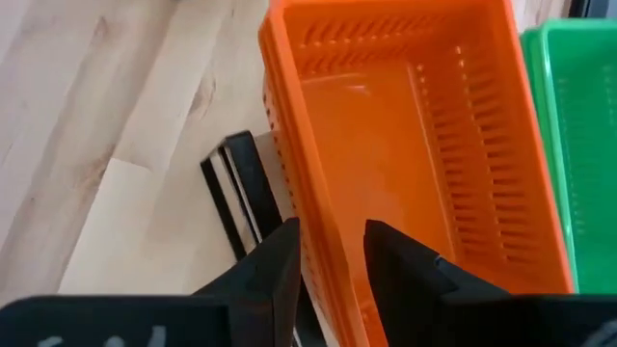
Prompt: Measuring sideways from the green basket at 569,46, which edge of the frame, right or left, could a ruler reach in the shortest distance?
Response: right

Prompt: If the photo were rotated 360 degrees, which side would the green basket at 569,46 end up on, right or left?
Response: right

